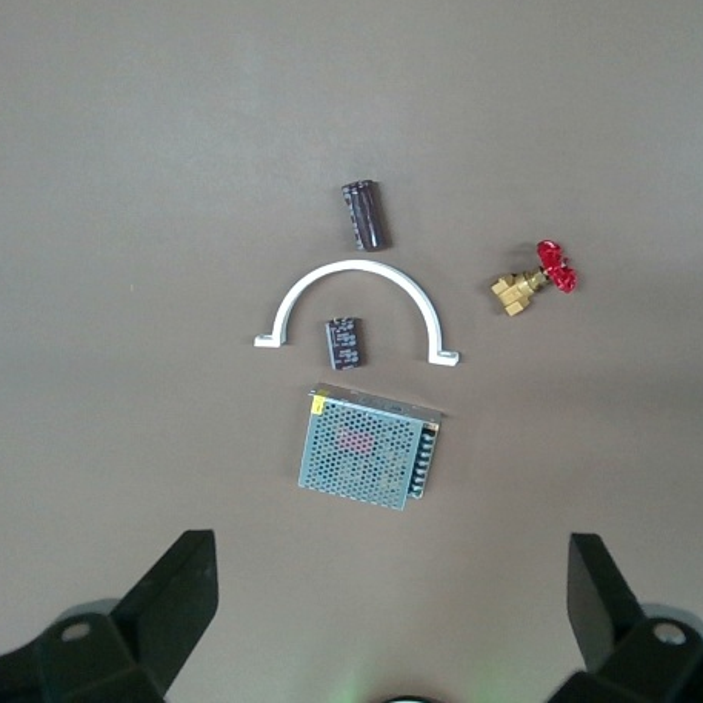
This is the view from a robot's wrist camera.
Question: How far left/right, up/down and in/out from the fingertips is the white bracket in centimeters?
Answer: 14.2 cm to the left, then 2.5 cm up, then 41.8 cm forward

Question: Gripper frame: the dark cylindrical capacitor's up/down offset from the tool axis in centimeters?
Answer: 16.1 cm up

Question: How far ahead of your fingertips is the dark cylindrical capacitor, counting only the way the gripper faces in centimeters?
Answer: 39.5 cm

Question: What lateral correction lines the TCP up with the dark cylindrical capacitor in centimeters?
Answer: 5.3 cm to the left

